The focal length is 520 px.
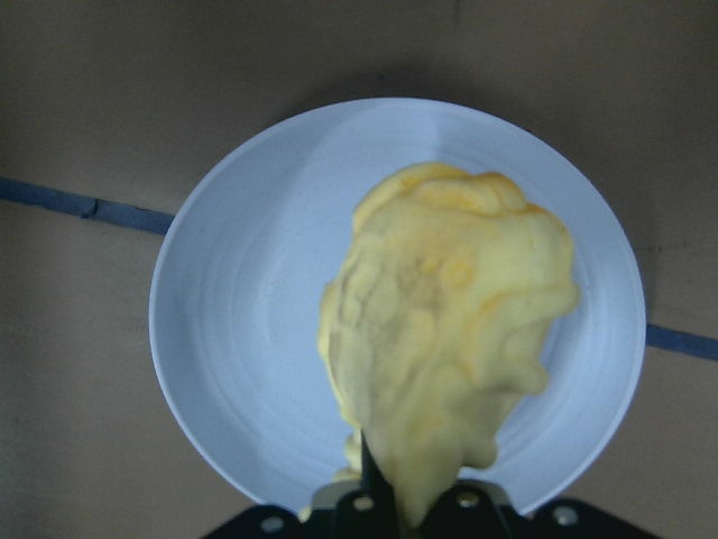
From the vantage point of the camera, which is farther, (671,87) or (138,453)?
(138,453)

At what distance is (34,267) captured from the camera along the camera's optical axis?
0.25m

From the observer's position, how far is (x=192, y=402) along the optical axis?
0.768 ft

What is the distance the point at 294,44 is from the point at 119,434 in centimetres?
21.4

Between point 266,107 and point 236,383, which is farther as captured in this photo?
point 236,383

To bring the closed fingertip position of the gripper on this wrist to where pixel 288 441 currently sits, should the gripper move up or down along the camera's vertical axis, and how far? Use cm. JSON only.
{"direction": "down", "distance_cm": 2.7}

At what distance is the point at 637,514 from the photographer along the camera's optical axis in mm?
265

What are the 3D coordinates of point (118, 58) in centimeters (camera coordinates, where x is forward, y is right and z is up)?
(21.1, -9.9, 8.6)

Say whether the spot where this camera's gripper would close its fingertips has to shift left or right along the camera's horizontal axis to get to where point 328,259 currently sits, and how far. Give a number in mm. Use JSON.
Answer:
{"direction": "left", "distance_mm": 26}

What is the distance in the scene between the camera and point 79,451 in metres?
0.28

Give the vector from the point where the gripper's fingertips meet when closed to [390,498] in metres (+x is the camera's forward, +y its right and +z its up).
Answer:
(-0.044, -0.005, 0.007)

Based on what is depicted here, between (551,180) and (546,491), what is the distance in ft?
0.44

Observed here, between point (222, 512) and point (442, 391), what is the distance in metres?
0.22

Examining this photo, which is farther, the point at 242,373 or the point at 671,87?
the point at 242,373

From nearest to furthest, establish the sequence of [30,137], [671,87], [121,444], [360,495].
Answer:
[360,495] < [671,87] < [30,137] < [121,444]

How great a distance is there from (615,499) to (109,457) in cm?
26.4

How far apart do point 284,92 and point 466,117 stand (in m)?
0.07

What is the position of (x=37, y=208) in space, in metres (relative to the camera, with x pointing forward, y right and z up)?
(0.235, -0.147, 0.028)

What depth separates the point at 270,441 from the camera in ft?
0.83

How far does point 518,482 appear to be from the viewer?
0.23 m

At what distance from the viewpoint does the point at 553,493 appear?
0.23 m

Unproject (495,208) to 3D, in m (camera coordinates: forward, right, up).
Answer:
(0.138, 0.035, 0.016)

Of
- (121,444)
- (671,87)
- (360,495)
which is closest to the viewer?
(360,495)

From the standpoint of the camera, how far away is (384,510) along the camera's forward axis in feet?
0.36

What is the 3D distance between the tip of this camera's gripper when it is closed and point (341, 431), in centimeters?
10.2

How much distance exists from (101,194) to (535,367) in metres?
0.20

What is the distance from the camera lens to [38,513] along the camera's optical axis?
0.978 feet
